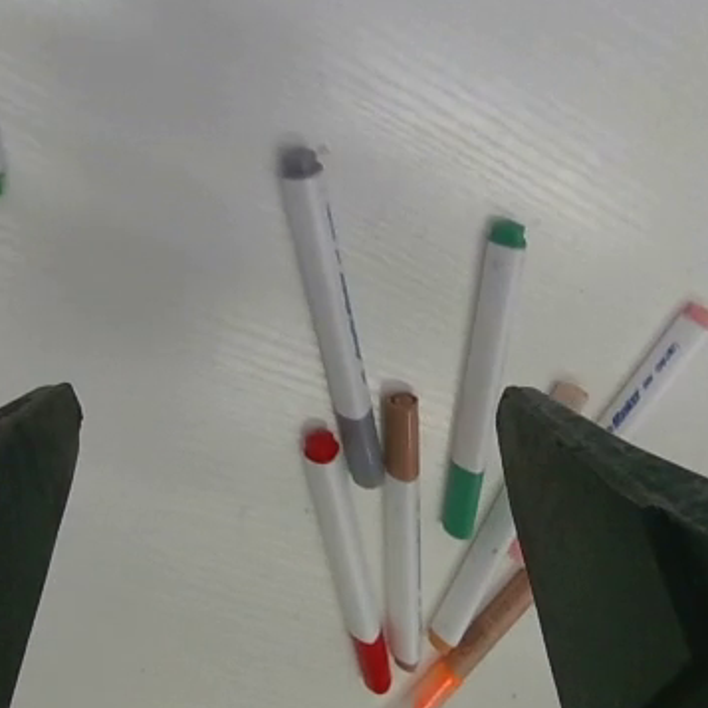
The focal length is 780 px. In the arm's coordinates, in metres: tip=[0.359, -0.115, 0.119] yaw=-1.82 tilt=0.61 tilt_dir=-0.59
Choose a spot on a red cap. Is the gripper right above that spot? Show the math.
Red cap: at (371, 653)
Where the gripper would land: (222, 267)
Error right in the picture: about 0.052 m
Error up in the picture: about -0.162 m
Picture right, in the arm's axes = (cos(yaw), sin(yaw)) = (cos(-1.82), sin(-1.82)) = (-0.247, -0.969)
Picture up, in the arm's axes = (-sin(yaw), cos(yaw)) = (0.969, -0.247)
Move = error right * picture right + error up * picture up = 0.052 * (-0.247, -0.969) + (-0.162) * (0.969, -0.247) = (-0.170, -0.010) m
Target = tip + move = (0.359, -0.115) + (-0.170, -0.010) = (0.189, -0.125) m
Distance to move = sqrt((-0.170)^2 + (-0.010)^2) = 0.170 m
Lined up (within 0.02 m)? 0.170 >= 0.02, so no
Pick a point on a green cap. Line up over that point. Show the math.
Green cap: at (463, 482)
Where the gripper would land: (222, 267)
Error right in the picture: about 0.084 m
Error up in the picture: about -0.087 m
Picture right, in the arm's axes = (cos(yaw), sin(yaw)) = (cos(-1.82), sin(-1.82)) = (-0.247, -0.969)
Picture up, in the arm's axes = (-sin(yaw), cos(yaw)) = (0.969, -0.247)
Move = error right * picture right + error up * picture up = 0.084 * (-0.247, -0.969) + (-0.087) * (0.969, -0.247) = (-0.105, -0.060) m
Target = tip + move = (0.359, -0.115) + (-0.105, -0.060) = (0.254, -0.175) m
Distance to move = sqrt((-0.105)^2 + (-0.060)^2) = 0.121 m
Lined up already (within 0.02 m)? 0.121 >= 0.02, so no
